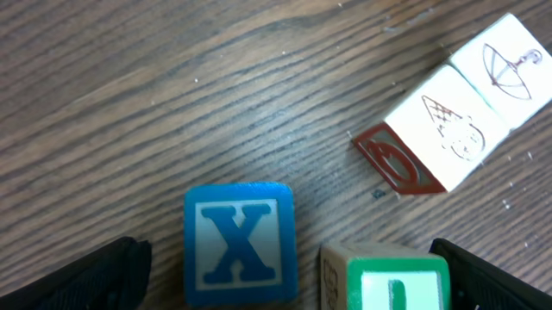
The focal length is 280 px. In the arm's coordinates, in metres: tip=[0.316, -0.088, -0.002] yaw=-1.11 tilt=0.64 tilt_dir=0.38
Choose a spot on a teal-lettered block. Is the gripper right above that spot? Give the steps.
Teal-lettered block: pixel (240, 252)
Spot straight below the gripper: (274, 254)
Error right in the image ≈ -0.010 m
Error up in the image ≈ 0.004 m
Image right, in the arm's axes = (cos(yaw), sin(yaw)) = (cos(-1.11), sin(-1.11)) = (0.445, -0.896)
Image up, in the arm's axes = (-sin(yaw), cos(yaw)) = (0.896, 0.445)
Move = error right × image right + error up × image up = -0.010 × (0.445, -0.896) + 0.004 × (0.896, 0.445) = (-0.001, 0.011) m
New position = tip + move = (0.316, -0.088) + (-0.001, 0.011) = (0.315, -0.077) m
Distance to move = √((-0.001)² + 0.011²) = 0.011 m
Lined up (within 0.02 m)? 0.011 < 0.02, so yes
